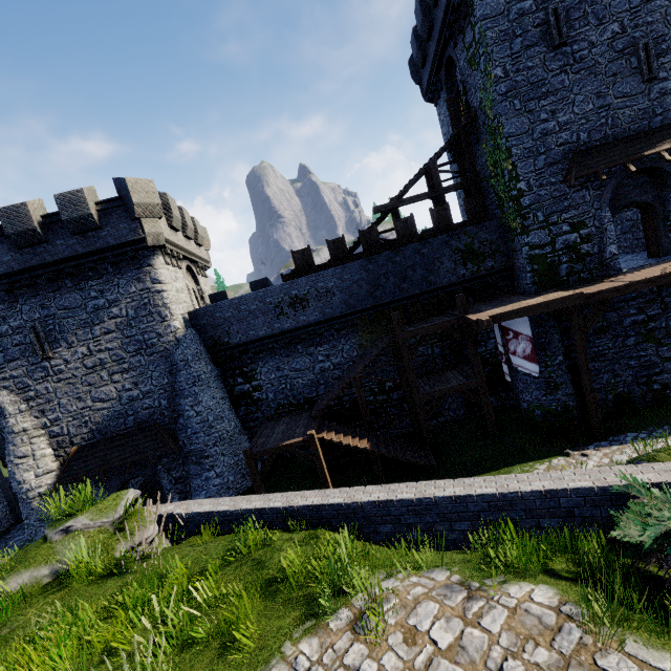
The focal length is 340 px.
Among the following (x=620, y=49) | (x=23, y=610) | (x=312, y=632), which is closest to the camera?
(x=312, y=632)

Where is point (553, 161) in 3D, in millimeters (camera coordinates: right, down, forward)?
(9701, -7738, 14961)

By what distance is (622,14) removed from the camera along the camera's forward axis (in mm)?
13805

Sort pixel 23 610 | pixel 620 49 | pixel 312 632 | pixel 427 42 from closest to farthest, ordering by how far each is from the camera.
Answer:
1. pixel 312 632
2. pixel 23 610
3. pixel 620 49
4. pixel 427 42

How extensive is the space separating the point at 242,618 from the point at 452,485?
4.16m

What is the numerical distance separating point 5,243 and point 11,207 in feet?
5.86

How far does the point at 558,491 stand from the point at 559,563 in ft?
3.88

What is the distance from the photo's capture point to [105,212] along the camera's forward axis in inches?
635

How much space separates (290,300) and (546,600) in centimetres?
1623

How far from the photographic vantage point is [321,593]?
4.87m

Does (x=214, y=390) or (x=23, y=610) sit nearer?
(x=23, y=610)

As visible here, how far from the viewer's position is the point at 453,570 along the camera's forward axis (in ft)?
16.3

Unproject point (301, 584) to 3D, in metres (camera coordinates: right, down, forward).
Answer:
(-0.53, 3.86, 5.21)

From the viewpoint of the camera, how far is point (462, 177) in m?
20.1

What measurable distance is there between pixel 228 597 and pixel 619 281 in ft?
54.6

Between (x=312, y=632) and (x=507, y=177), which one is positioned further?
(x=507, y=177)

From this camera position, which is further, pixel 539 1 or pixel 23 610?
pixel 539 1

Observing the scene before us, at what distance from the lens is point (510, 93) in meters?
14.8

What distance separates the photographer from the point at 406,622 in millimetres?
4195

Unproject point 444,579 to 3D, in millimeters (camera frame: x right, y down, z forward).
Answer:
(1548, 3477, 4785)

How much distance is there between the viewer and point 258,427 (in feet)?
66.3

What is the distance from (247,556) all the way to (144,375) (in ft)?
46.4

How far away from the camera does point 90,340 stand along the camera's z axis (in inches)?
669
